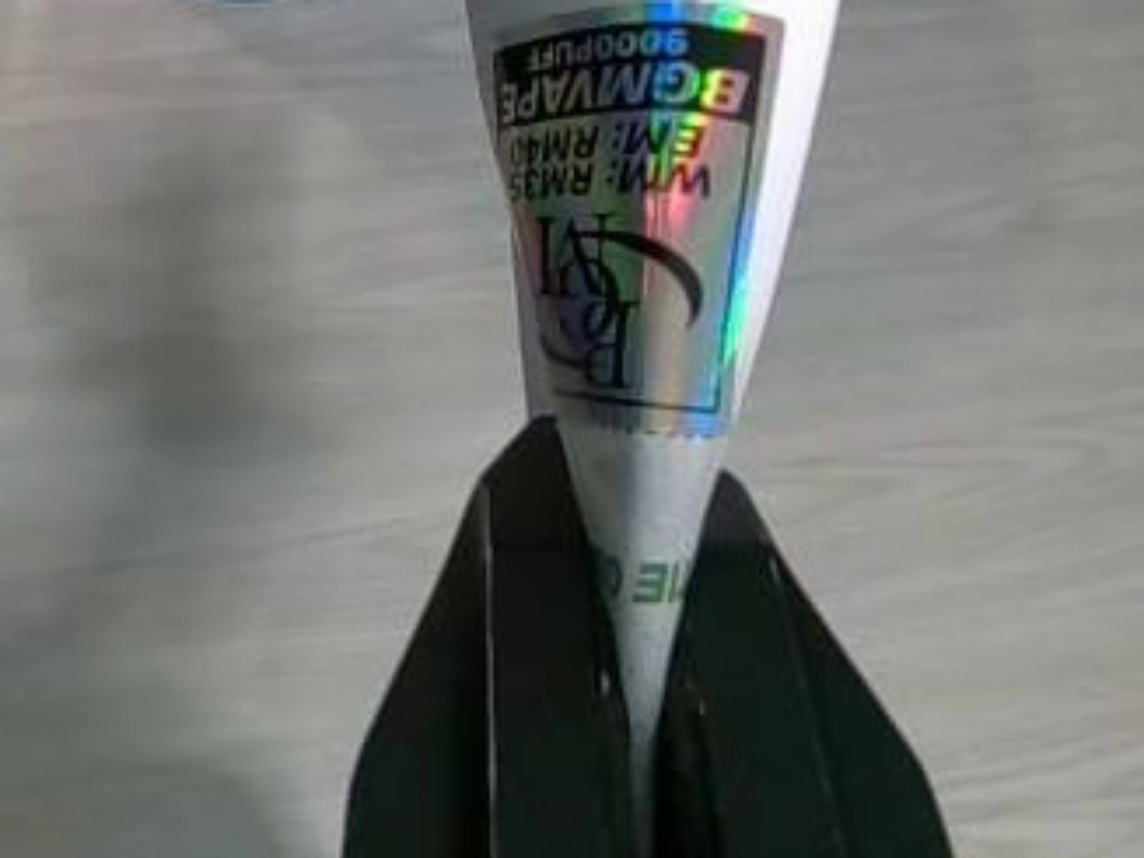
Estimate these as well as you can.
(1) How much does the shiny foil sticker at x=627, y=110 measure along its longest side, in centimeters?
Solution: approx. 2.1 centimeters
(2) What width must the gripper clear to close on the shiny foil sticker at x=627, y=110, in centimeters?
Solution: approx. 1.3 centimeters
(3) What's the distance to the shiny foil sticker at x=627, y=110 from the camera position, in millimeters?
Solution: approx. 71 millimeters
